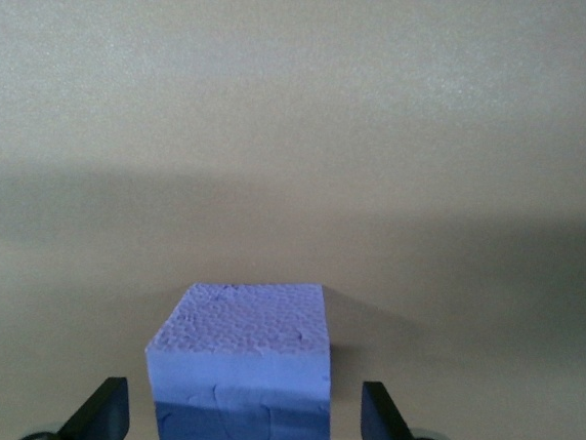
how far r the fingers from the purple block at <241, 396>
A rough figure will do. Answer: 4 cm in a straight line.
